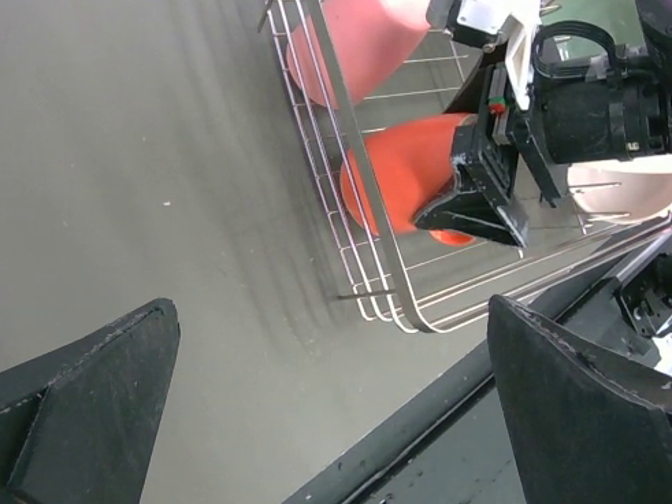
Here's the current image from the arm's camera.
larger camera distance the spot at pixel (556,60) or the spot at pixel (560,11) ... The spot at pixel (560,11)
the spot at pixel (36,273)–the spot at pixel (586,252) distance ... 0.546 meters
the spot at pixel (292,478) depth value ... 0.387 meters
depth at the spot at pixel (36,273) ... 0.328 meters
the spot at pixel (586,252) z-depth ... 0.606 meters
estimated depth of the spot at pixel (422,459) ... 0.445 meters
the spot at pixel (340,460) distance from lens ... 0.415 meters
